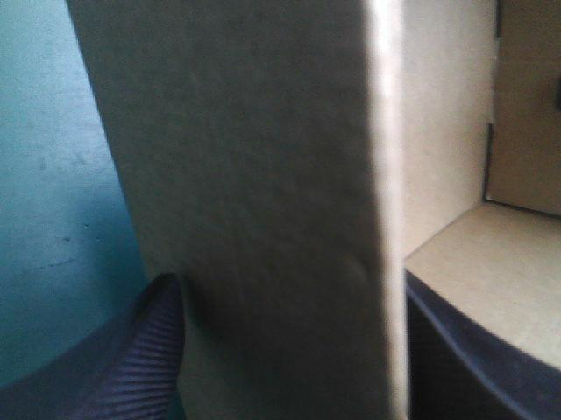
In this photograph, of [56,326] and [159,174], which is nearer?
[159,174]

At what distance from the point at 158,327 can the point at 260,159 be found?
0.046m

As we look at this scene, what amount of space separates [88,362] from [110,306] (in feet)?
0.686

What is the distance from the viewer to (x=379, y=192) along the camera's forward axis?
0.213ft

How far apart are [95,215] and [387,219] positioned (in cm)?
24.4

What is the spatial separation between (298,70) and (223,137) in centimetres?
2.6

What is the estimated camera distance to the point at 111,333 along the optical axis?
0.085m

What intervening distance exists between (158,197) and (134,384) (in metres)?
0.054

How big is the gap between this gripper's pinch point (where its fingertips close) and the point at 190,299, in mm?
29

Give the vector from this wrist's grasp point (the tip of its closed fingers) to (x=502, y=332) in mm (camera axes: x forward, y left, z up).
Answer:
(79, -101, -34)

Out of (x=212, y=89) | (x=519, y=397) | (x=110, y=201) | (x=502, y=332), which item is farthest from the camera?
(x=110, y=201)

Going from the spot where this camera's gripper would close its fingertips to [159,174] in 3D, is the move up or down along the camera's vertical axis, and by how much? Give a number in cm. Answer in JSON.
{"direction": "up", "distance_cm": 3.5}

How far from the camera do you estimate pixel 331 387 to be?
89 millimetres

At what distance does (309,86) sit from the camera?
0.221ft

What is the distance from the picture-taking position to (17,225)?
252 mm

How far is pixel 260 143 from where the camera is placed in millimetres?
80

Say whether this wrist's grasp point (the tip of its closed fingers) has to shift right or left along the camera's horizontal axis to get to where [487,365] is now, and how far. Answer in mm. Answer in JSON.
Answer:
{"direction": "right", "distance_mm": 33}

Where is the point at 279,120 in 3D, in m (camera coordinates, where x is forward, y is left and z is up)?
(0.075, 0.000, 0.012)

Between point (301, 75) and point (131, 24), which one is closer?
point (301, 75)

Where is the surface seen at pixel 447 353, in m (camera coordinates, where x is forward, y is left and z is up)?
(0.078, -0.031, -0.030)

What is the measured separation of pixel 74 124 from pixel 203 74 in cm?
21.8

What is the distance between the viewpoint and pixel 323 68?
64 millimetres

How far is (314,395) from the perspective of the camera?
0.310ft

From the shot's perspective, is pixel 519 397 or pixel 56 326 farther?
pixel 56 326

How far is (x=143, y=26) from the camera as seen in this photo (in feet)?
0.327

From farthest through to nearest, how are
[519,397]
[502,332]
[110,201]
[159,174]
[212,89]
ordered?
1. [110,201]
2. [502,332]
3. [159,174]
4. [212,89]
5. [519,397]

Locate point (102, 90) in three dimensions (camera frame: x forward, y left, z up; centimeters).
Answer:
(13.2, 5.2, 3.0)
